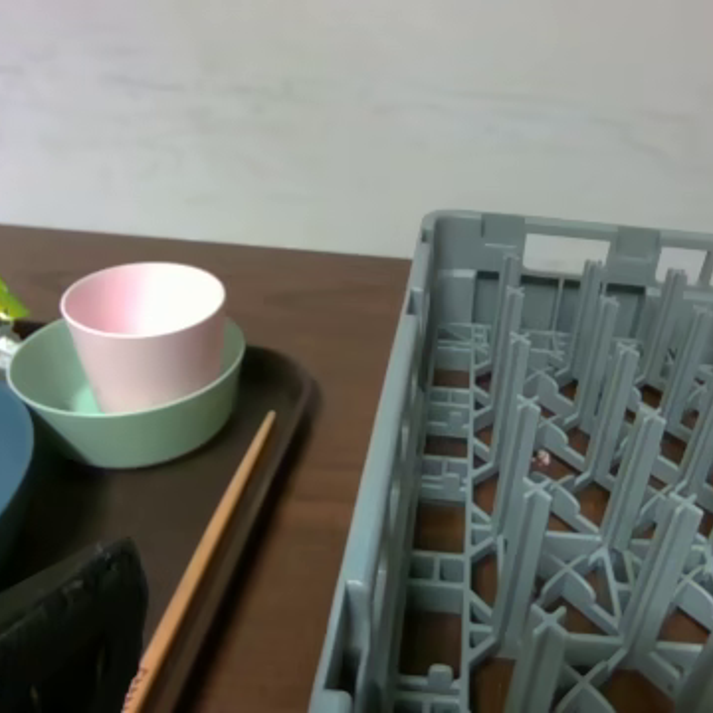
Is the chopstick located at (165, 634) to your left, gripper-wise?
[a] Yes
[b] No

a

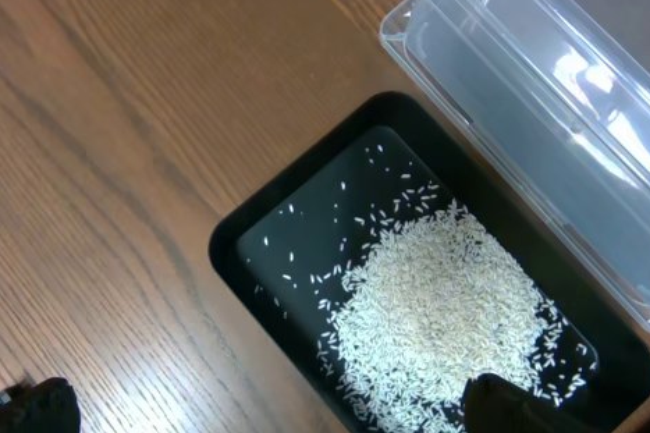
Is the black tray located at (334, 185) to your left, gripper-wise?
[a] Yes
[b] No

b

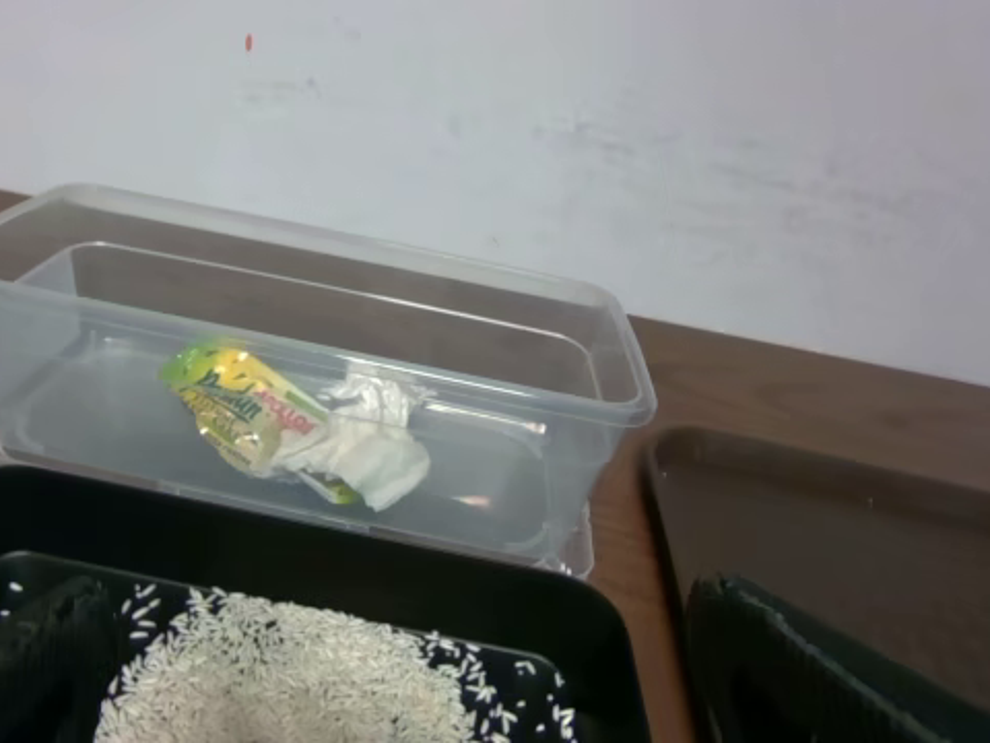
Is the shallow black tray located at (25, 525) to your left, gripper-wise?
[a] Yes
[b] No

a

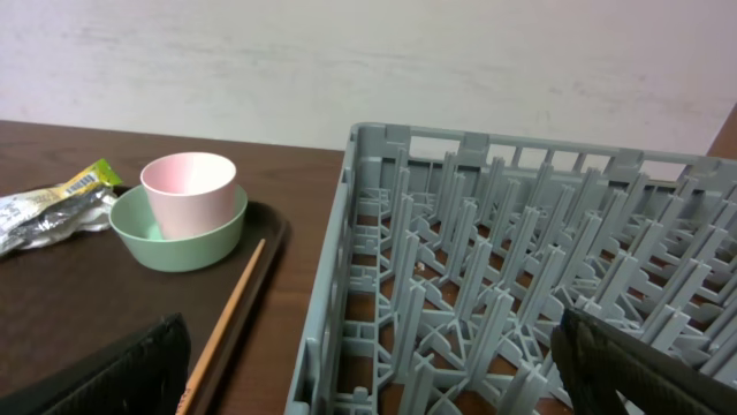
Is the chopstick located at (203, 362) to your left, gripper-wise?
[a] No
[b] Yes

b

